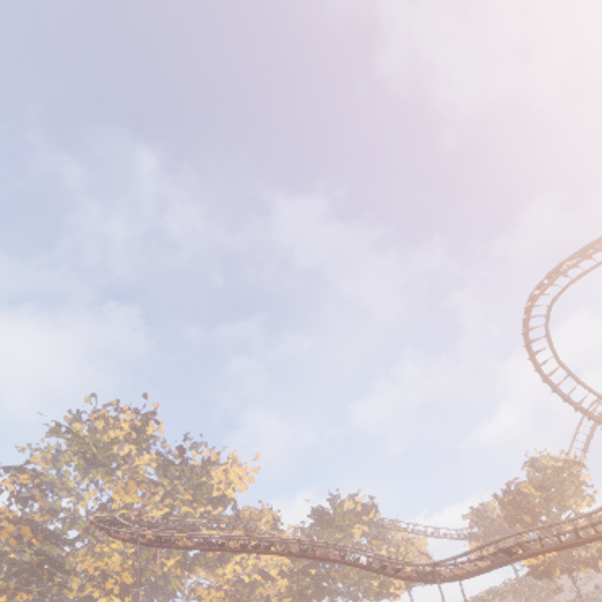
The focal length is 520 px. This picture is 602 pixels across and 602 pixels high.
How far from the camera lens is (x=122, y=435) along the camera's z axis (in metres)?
68.2

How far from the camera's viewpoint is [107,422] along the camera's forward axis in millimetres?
72444

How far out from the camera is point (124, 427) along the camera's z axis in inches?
2764

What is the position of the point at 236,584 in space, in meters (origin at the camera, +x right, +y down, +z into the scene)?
(-8.20, 36.02, 61.06)

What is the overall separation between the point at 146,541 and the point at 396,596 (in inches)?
1287

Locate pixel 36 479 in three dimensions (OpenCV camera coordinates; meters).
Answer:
(-34.88, 24.02, 65.46)

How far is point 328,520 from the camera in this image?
194 feet

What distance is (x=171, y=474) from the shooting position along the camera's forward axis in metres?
64.0

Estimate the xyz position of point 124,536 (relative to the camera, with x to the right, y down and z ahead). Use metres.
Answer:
(-14.04, 18.92, 38.92)

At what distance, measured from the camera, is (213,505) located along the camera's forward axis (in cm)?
6396

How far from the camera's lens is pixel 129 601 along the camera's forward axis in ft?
185

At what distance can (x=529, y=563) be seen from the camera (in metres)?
40.8

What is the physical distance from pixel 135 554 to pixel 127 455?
16.9 metres

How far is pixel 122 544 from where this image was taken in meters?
54.4
